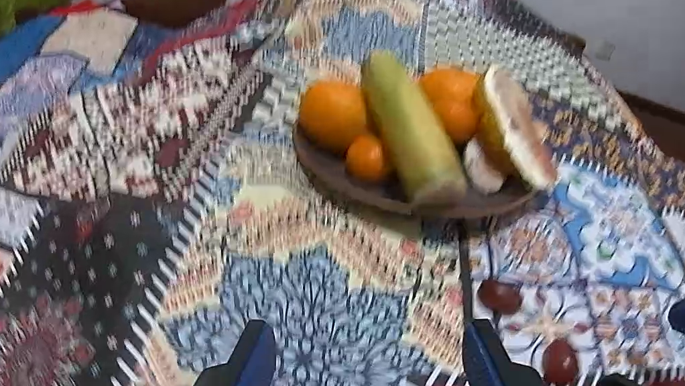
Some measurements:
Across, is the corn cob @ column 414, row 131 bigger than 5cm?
No

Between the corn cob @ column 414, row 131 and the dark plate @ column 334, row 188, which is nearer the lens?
Looks like the corn cob.

